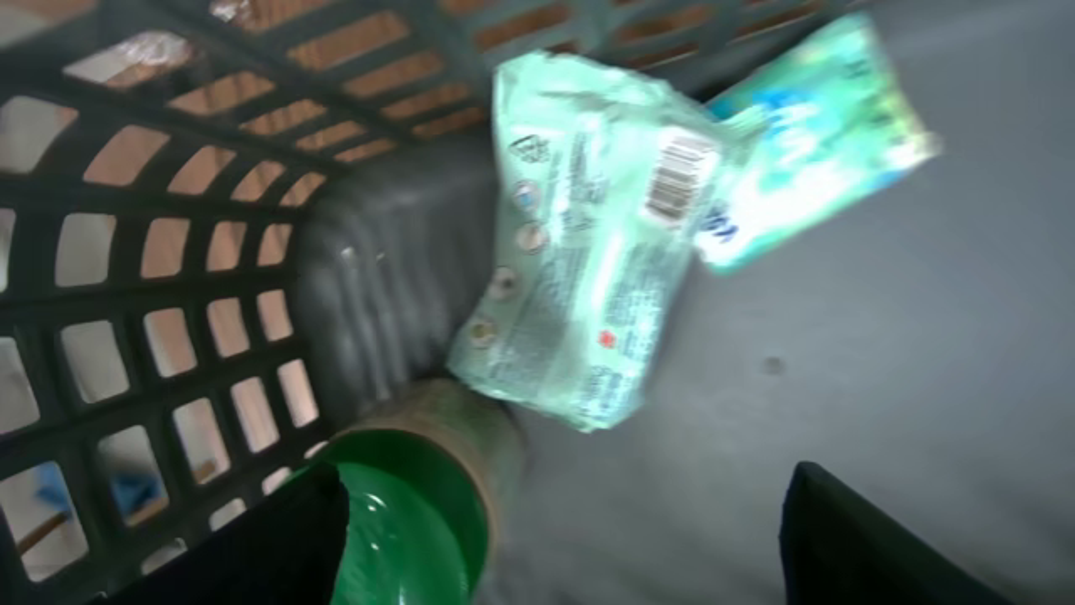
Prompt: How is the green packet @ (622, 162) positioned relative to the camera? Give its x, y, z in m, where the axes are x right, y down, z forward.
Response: (0.024, -0.042, 0.160)

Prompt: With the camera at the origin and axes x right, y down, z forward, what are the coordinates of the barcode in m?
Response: (0.042, -0.041, 0.157)

